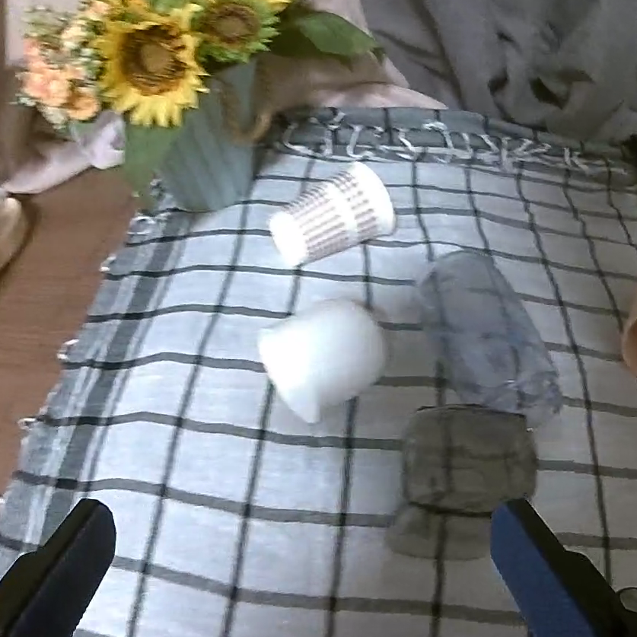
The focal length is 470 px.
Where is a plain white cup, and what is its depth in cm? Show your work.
Position in the image: (322, 354)
Endpoints: (301, 309), (349, 398)
Span in pixels = sqrt((349 - 301)^2 + (398 - 309)^2) = 101 px
Real span ≈ 6.3 cm
Depth = focal length * real span / span in pixels = 470 * 6.3 / 101 = 29.3 cm
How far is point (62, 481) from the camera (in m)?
0.30
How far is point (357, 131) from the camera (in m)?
0.51
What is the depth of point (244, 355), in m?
0.36
